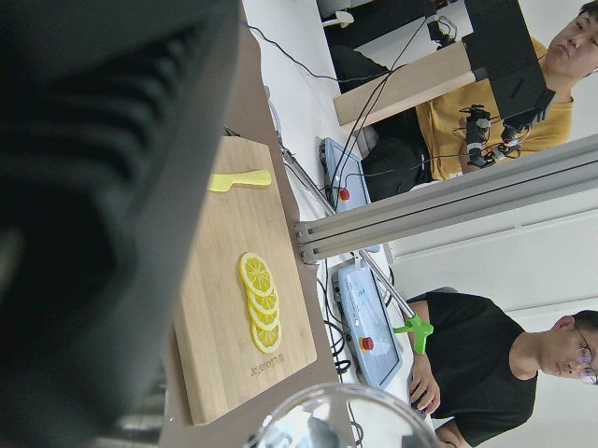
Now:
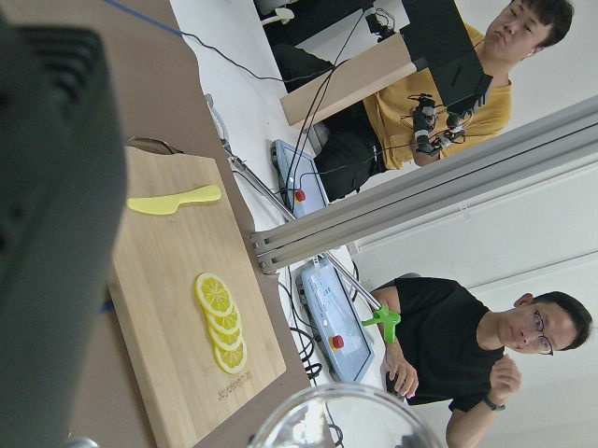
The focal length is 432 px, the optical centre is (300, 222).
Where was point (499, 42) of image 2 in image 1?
[562, 56]
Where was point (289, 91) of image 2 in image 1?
[342, 91]
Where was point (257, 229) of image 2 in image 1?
[301, 219]
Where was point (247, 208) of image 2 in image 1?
[293, 198]
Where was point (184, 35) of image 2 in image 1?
[250, 28]
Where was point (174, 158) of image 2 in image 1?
[231, 140]
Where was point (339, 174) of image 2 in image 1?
[384, 178]
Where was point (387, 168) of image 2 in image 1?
[433, 178]
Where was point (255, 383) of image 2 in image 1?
[286, 366]
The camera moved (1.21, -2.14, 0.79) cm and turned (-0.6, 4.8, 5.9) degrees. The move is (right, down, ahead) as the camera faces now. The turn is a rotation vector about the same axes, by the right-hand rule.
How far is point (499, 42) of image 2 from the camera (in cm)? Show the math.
Same point in image 1: (562, 56)
Lens distortion: small
Without the rotation = (562, 56) rotated by (0.6, -4.8, -5.9) degrees = (498, 35)
Shift in y = 35 − 42 = -7 px, too small to triangulate
Depth ≈ 131.9 cm
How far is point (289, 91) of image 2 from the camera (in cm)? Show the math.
Same point in image 1: (342, 91)
Lens distortion: small
Without the rotation = (342, 91) rotated by (0.6, -4.8, -5.9) degrees = (292, 85)
Shift in y = 85 − 91 = -6 px, too small to triangulate
Depth ≈ 150.7 cm
